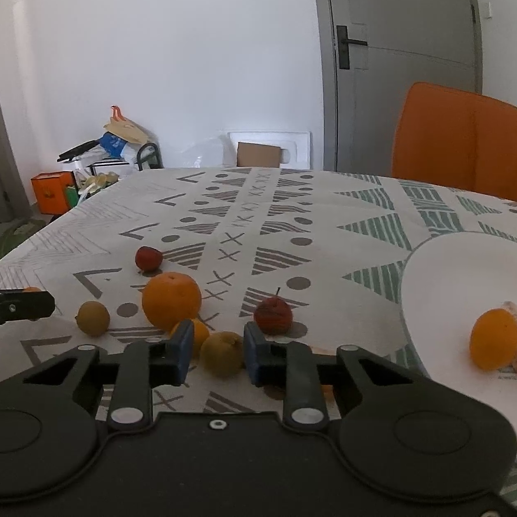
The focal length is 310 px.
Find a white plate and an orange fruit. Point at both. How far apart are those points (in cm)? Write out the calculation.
White plate: pixel (457, 276), depth ~ 18.1 cm
Orange fruit: pixel (171, 300), depth ~ 19.2 cm
Difference across the image ~ 21.1 cm
Depth difference = 19.2 - 18.1 = 1.1 cm
Total distance = sqrt(difference across the image**2 + depth difference**2) = sqrt(21.1**2 + 1.1**2) = 21.1 cm
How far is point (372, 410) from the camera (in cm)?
5.4
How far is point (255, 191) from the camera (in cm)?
38.4
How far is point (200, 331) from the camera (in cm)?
17.8
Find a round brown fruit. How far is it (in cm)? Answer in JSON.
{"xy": [93, 319], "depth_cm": 20.0}
